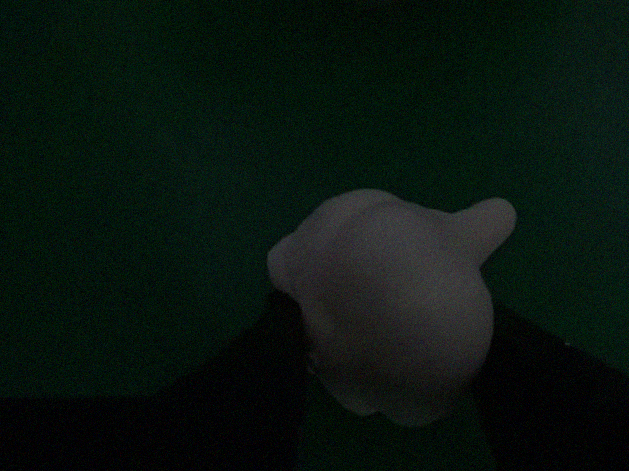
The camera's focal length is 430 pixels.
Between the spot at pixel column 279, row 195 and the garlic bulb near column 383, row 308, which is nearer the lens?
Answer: garlic bulb near column 383, row 308
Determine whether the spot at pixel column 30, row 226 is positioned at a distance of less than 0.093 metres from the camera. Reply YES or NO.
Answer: NO
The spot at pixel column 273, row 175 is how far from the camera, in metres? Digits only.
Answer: 0.153
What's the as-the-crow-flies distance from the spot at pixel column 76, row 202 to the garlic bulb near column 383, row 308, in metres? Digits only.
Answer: 0.117
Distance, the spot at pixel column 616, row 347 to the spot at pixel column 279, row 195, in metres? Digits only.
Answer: 0.126
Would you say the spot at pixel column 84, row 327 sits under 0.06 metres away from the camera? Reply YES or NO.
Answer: NO
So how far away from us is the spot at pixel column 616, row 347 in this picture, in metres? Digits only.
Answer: 0.135
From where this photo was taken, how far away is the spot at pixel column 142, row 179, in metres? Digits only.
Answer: 0.152
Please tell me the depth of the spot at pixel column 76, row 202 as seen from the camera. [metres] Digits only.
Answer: 0.149
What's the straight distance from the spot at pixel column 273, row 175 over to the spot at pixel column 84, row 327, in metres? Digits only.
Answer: 0.078
